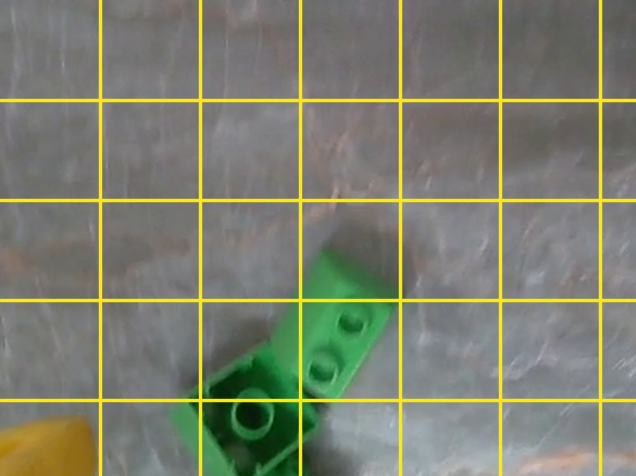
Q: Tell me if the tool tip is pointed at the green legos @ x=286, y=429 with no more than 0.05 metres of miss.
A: No
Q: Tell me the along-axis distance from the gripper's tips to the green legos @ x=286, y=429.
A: 0.086 metres along the approach axis.
